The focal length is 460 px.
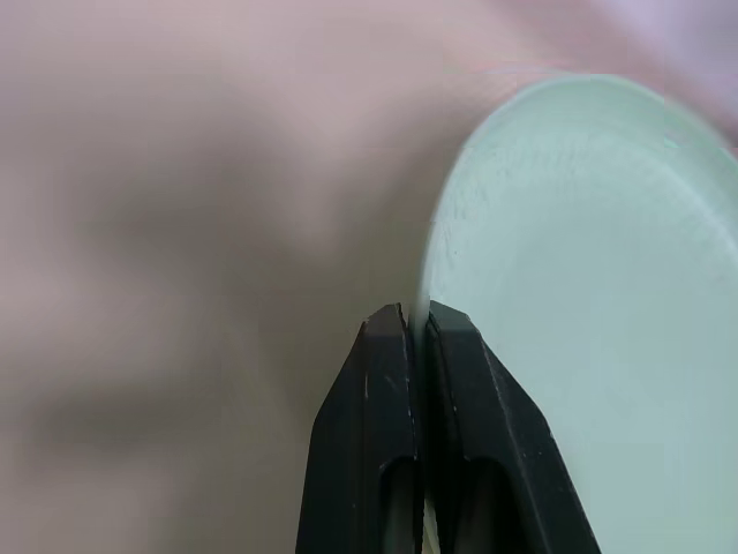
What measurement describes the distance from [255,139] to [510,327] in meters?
0.093

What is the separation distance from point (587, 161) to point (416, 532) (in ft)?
0.465

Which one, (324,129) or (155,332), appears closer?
(155,332)

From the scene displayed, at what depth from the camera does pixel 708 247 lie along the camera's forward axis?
18.5cm

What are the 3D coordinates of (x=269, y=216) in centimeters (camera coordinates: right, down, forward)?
(-2.8, -1.8, 13.0)

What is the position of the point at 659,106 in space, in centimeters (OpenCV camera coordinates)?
(11.0, -6.5, 17.1)

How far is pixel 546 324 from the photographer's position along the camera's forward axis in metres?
0.136

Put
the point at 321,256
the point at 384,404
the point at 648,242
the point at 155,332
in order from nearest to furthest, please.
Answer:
the point at 384,404, the point at 155,332, the point at 321,256, the point at 648,242

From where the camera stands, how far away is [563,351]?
13.7 centimetres

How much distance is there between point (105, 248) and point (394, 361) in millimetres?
78

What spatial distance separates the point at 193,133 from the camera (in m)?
0.128

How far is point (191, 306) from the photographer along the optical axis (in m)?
0.110

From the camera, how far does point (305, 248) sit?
0.131 metres

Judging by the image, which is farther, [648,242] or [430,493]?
[648,242]

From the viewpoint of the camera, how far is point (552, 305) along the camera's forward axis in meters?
0.140

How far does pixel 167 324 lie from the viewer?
0.106 meters

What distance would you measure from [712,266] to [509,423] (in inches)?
6.77

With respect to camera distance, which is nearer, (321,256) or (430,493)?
(430,493)

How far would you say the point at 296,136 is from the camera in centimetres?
14.6

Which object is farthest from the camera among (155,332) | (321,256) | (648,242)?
(648,242)

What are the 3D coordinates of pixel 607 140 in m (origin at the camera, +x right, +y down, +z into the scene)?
(0.086, -0.050, 0.163)

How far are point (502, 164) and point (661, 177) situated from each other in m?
0.081

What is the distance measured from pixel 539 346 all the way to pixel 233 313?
8.6cm
